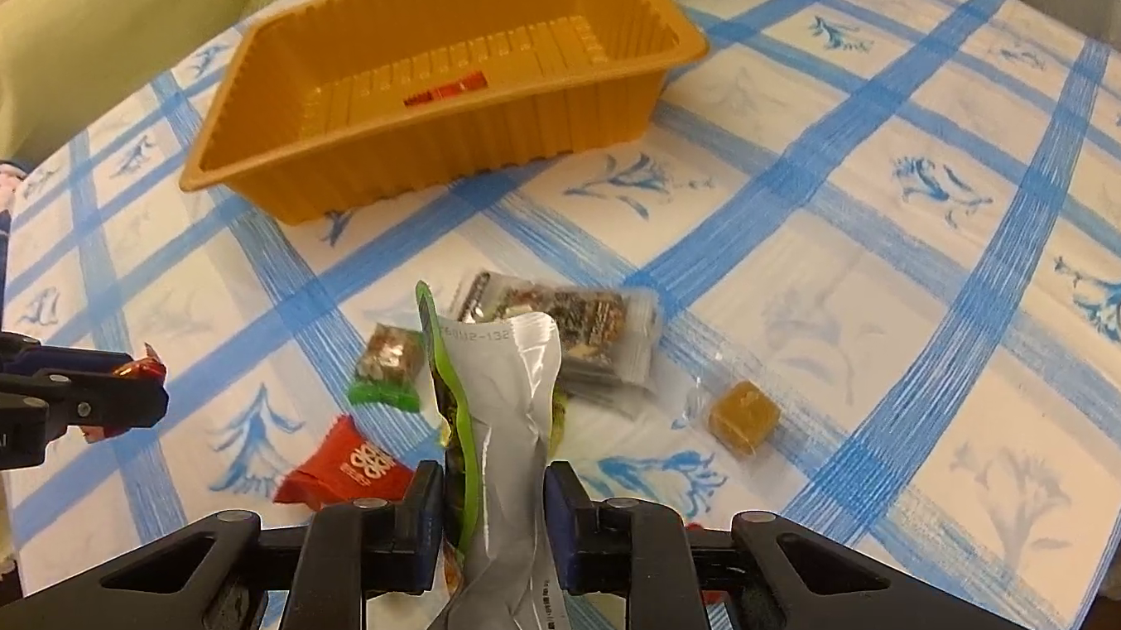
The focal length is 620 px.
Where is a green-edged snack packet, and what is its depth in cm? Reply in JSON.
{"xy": [392, 362], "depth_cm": 25.0}
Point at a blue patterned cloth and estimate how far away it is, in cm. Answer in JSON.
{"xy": [892, 204], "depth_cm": 25.6}
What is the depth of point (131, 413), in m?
0.19
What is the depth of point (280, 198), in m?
0.32
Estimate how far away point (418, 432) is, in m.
0.24
